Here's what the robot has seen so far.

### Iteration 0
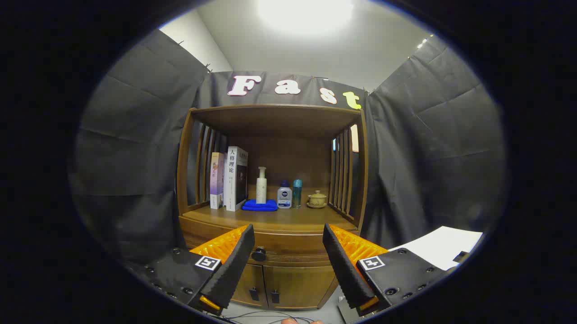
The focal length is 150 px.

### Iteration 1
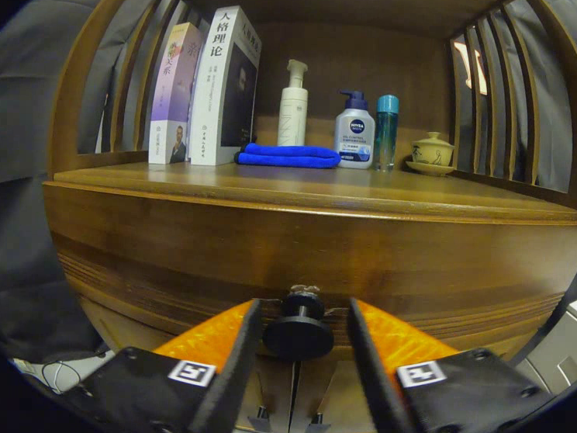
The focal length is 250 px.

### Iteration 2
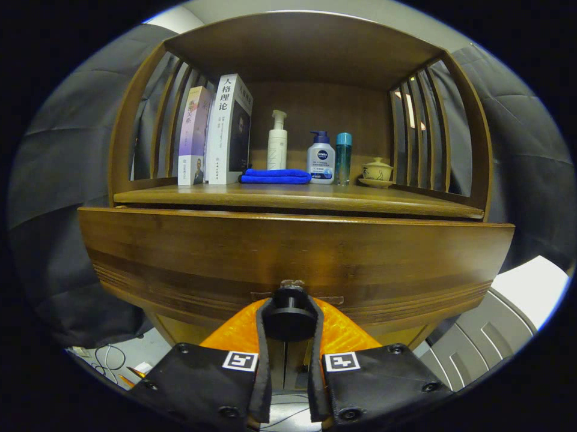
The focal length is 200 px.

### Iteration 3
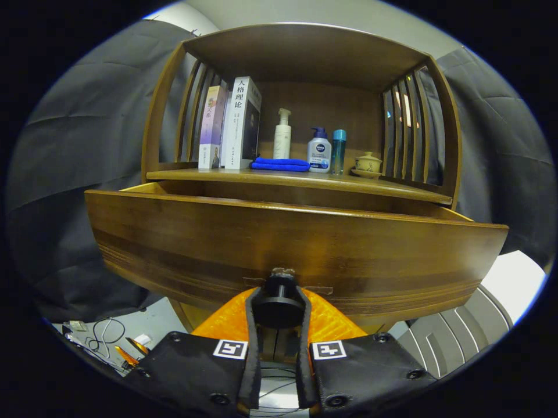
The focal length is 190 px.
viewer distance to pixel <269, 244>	13.9 centimetres
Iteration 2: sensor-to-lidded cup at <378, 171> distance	41.4 centimetres
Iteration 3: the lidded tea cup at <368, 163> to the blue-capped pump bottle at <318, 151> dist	14.3 centimetres
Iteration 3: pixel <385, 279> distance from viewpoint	13.9 centimetres
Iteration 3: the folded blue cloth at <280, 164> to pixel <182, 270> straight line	34.7 centimetres
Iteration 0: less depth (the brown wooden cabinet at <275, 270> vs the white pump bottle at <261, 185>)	the brown wooden cabinet
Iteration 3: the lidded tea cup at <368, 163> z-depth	46.0 centimetres
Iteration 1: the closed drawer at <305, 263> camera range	14.9 centimetres
